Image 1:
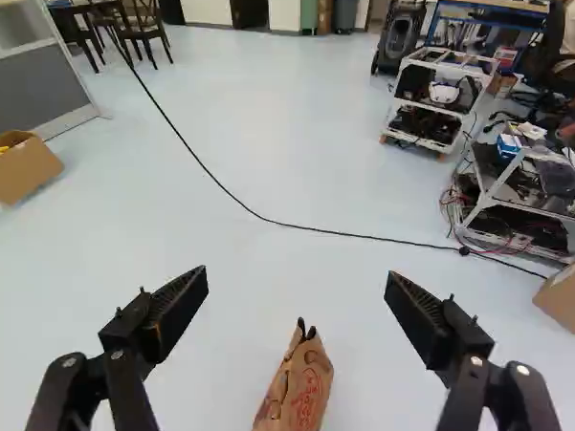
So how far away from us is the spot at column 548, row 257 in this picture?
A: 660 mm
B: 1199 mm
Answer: B
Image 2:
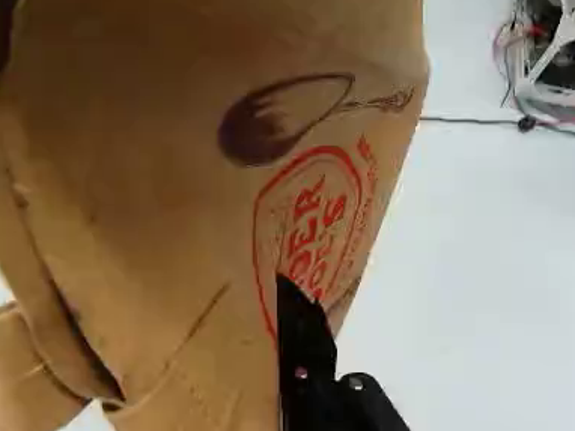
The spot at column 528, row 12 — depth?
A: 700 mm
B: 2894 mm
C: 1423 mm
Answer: C
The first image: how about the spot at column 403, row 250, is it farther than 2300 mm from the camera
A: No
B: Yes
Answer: A
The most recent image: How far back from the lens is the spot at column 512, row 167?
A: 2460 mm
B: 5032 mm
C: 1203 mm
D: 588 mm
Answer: C
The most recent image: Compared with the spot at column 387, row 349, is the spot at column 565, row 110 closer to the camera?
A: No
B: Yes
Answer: A
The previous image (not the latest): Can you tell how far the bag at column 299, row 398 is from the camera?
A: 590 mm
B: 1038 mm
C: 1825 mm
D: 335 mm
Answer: A
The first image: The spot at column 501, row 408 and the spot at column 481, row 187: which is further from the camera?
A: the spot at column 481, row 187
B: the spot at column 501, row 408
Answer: A
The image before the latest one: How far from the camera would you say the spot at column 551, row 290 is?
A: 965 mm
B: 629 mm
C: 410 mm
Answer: A
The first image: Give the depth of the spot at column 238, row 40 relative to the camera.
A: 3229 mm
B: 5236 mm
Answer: B
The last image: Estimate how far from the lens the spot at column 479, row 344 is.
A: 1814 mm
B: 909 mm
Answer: B
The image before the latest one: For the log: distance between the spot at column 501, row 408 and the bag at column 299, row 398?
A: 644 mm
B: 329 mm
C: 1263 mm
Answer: A
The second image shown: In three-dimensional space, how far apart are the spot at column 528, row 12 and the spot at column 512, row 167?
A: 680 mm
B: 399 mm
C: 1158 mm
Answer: A
